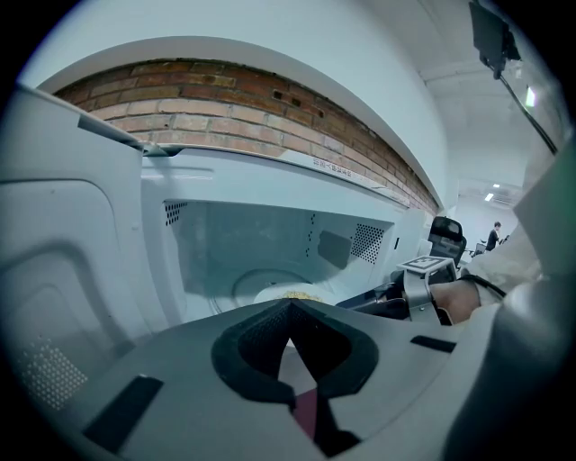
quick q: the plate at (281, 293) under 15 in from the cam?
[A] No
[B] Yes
B
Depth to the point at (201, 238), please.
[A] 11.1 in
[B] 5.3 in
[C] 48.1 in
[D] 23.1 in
A
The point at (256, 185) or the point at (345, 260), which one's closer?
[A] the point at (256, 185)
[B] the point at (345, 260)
A
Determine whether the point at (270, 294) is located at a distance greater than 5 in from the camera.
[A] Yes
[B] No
A
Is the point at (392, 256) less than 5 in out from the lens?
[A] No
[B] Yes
A
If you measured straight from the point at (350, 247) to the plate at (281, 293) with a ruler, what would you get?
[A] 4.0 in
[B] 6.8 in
B
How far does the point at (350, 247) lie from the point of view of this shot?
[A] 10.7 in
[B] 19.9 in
A
